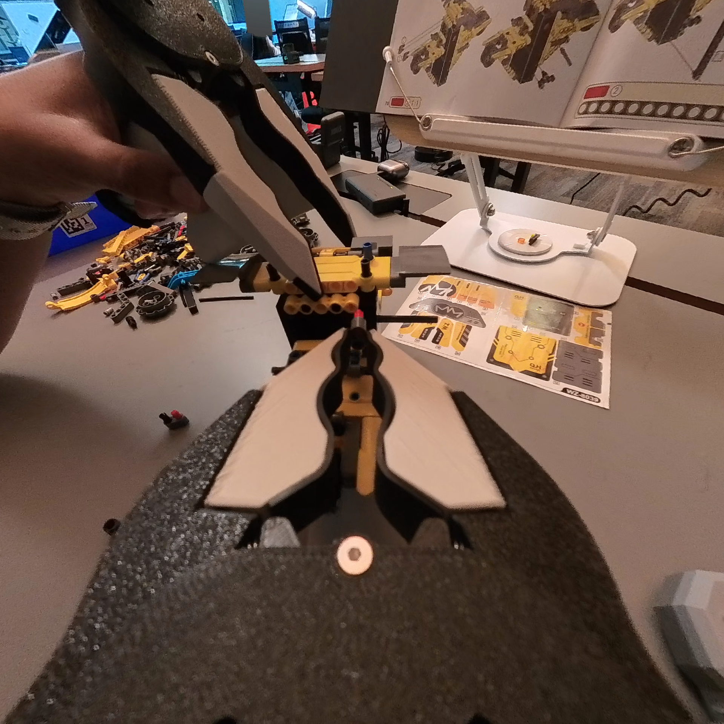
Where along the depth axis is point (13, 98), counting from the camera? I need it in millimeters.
135 mm or so.
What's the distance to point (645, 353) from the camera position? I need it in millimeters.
The depth is 264 mm.
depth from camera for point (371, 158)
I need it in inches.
That's 92.4 in.
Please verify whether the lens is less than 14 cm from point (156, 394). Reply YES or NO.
NO
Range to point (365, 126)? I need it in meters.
2.194 m, roughly.
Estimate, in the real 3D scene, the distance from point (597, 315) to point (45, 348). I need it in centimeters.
Around 56.6 cm, point to point.
